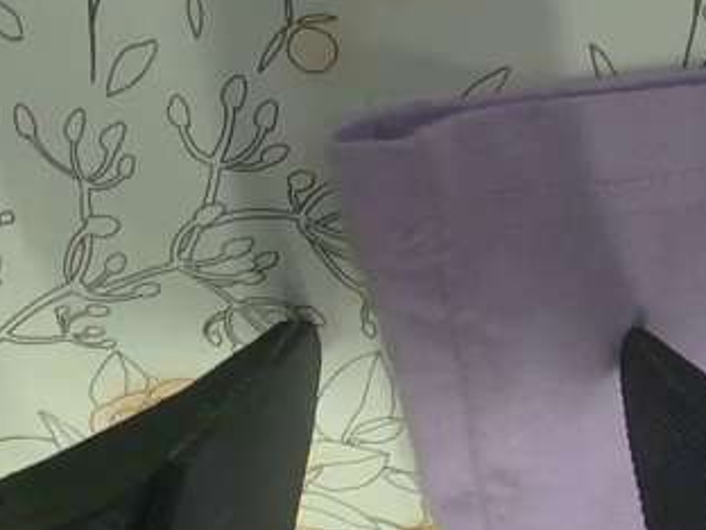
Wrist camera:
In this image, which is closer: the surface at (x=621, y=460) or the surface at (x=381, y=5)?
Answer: That's the surface at (x=381, y=5).
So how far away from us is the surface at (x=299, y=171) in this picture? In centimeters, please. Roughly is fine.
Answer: It's 13 cm away.
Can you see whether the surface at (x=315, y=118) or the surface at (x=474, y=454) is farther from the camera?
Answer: The surface at (x=474, y=454) is the more distant one.
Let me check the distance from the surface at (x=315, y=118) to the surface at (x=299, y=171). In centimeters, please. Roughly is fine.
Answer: Roughly 1 cm in a straight line.
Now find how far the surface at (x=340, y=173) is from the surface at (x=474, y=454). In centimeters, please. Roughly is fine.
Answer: I'd say 7 cm.
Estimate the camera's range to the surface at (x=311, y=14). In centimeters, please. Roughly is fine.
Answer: Maybe 12 cm.
